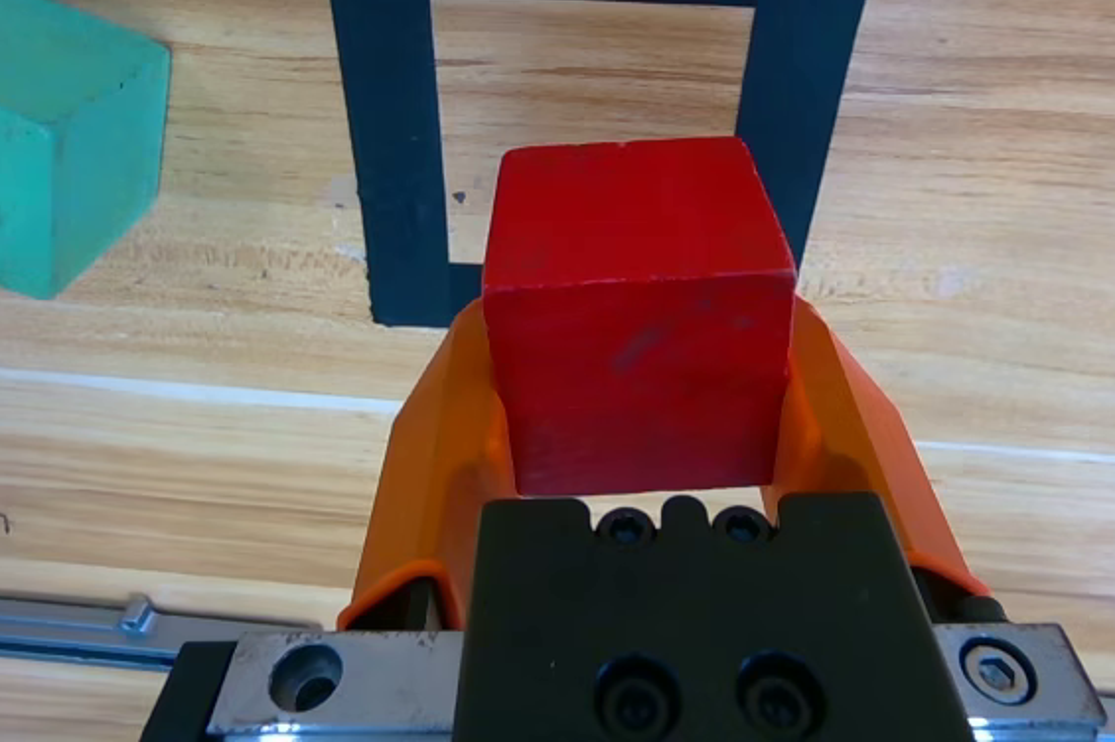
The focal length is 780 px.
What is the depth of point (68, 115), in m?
0.131
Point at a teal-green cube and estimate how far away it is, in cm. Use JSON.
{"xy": [60, 91], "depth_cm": 13.4}
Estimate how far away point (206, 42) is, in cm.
15.8
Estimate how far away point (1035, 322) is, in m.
0.182
